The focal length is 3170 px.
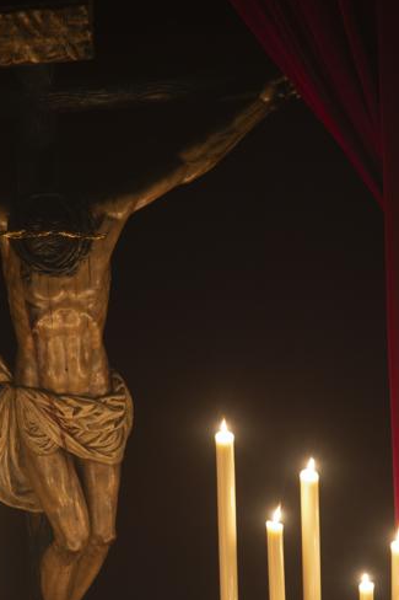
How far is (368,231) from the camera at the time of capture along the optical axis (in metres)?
7.31

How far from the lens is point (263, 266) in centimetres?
731

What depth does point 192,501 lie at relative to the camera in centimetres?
744

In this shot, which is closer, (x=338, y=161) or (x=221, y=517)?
(x=221, y=517)

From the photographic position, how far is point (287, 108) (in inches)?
284

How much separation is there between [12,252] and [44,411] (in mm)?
336

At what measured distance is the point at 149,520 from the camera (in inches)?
293

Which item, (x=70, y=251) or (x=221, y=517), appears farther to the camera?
(x=70, y=251)

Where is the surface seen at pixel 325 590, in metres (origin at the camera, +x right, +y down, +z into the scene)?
(0.30, 0.69, 7.52)

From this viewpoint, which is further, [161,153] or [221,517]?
[161,153]

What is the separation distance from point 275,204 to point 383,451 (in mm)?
653

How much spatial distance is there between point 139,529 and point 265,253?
72cm

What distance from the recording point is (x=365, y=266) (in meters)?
7.33

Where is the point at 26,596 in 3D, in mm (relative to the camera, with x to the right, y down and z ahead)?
(-380, 652, 6957)

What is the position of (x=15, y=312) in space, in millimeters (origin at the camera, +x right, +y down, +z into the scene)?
(-387, 27, 6658)

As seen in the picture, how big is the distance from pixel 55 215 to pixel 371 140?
2.38ft

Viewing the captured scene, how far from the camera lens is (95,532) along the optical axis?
265 inches

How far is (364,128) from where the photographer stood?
261 inches

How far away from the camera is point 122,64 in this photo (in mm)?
7043

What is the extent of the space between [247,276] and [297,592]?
800 mm

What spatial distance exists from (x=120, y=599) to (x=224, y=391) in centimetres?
56
